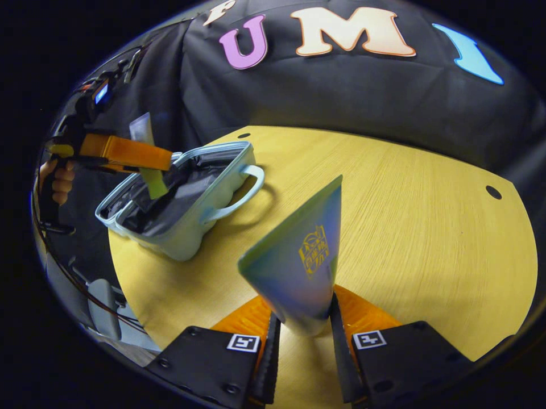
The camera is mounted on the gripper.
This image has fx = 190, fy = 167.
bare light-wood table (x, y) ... (430, 228)
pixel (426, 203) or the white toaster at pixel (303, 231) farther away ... Not visible.
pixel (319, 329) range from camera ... 111 millimetres.
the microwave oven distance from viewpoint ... Not in view.
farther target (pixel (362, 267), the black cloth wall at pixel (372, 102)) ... The black cloth wall at pixel (372, 102).
